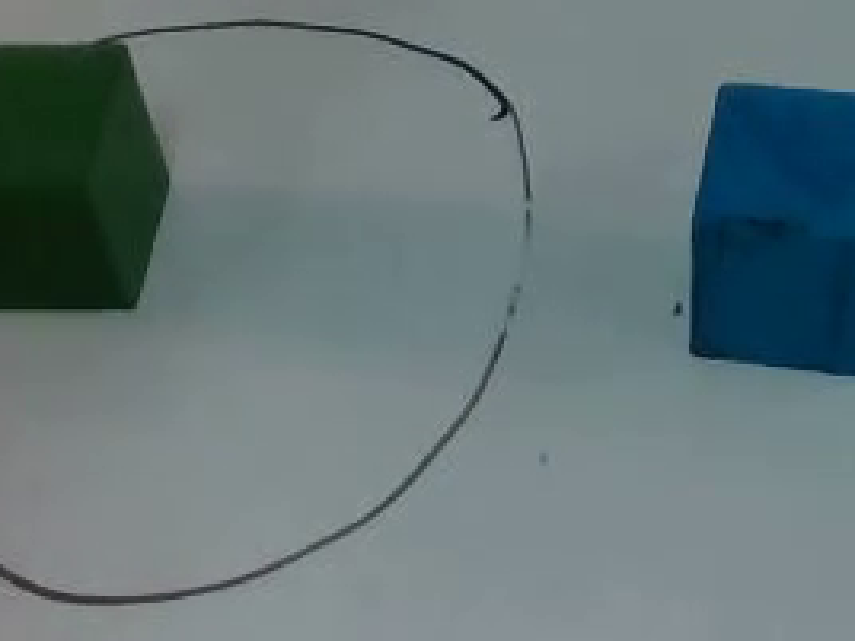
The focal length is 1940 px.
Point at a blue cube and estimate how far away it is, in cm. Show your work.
Location: (802, 228)
Opposite edges: (784, 366), (811, 90)
Apparent size = sqrt((811 - 784)^2 + (366 - 90)^2) = 277 px
True size ≈ 6.7 cm
Depth = focal length * true size / apparent size = 1940 * 6.7 / 277 = 46.9 cm
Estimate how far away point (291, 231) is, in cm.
52.1
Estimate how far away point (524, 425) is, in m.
0.473
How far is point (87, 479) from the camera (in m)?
0.470
